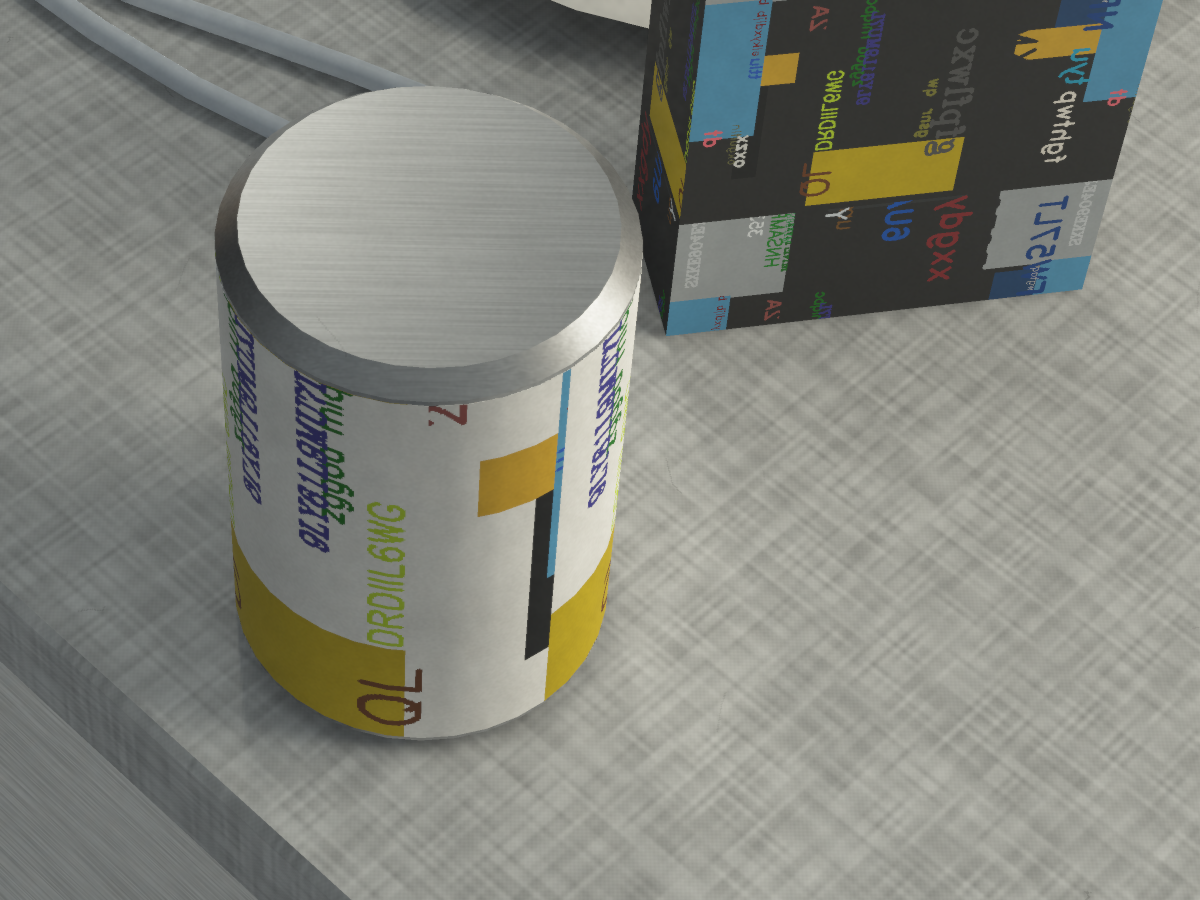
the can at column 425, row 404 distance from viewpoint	0.493 m
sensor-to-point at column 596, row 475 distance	0.535 m
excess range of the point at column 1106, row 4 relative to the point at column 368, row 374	0.098 m
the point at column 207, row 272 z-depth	0.649 m
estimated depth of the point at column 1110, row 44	0.600 m
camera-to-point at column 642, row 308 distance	0.650 m
